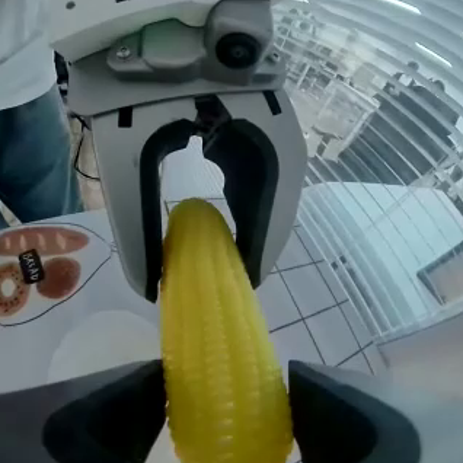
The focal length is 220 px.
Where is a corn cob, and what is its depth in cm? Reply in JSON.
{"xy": [216, 339], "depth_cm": 8.6}
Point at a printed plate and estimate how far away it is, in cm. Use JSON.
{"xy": [29, 271], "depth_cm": 19.0}
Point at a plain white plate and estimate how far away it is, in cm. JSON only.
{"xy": [98, 342], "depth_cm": 17.8}
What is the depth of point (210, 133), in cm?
12.1
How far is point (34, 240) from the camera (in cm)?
20.7
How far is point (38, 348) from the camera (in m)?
0.16
